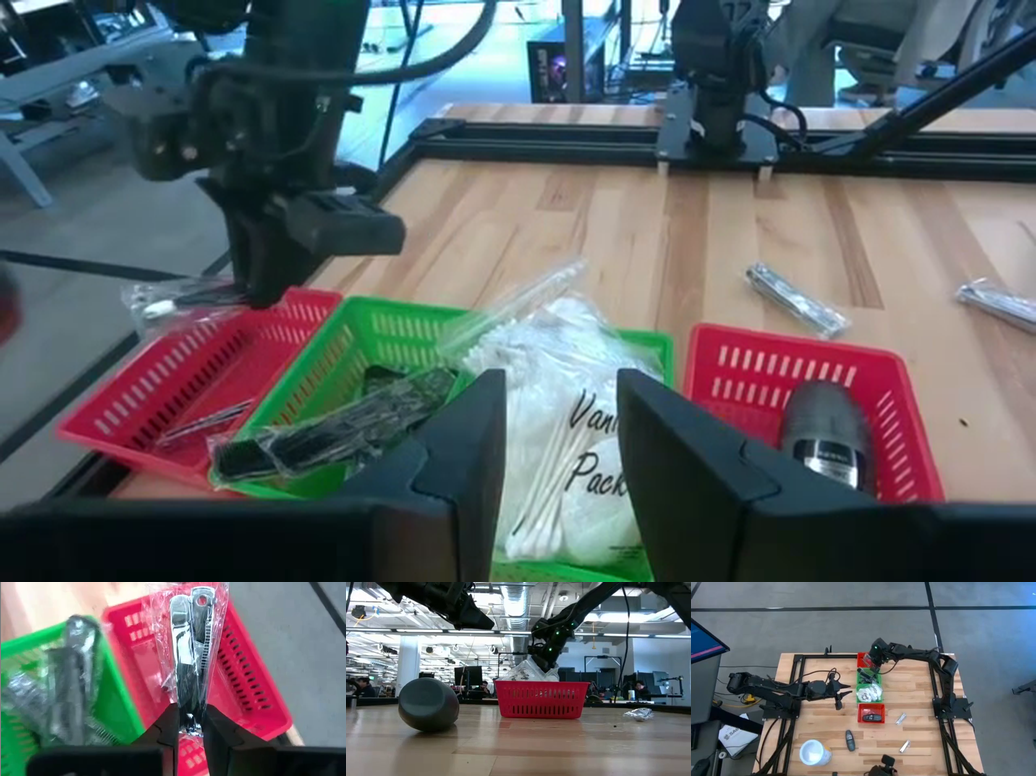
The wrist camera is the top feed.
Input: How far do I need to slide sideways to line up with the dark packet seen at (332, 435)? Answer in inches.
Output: Left: 4.7 inches
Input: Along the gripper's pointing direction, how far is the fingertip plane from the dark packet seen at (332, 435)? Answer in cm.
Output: 16.0 centimeters
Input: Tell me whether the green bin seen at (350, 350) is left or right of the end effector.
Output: Left
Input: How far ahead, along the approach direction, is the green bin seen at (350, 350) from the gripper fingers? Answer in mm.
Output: 244 millimeters
